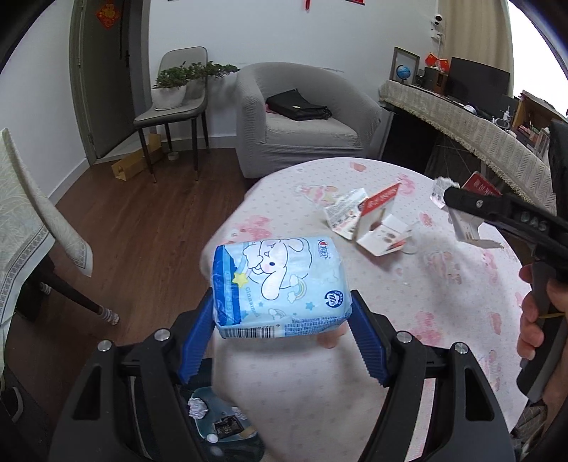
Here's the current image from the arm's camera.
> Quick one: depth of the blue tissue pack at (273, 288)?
Somewhere near 4.5 in.
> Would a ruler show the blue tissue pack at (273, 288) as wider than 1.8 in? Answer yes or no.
yes
